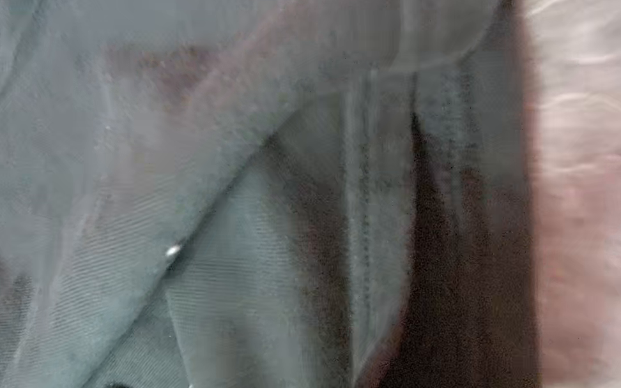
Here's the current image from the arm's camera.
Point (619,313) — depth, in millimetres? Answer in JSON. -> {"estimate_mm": 105}
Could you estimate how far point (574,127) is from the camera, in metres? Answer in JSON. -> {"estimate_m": 0.106}
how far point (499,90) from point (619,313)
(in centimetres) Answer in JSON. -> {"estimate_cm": 6.2}
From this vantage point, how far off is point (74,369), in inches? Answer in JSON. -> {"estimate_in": 5.7}
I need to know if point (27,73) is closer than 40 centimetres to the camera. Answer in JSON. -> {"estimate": true}
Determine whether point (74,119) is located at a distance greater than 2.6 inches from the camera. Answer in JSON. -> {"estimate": true}
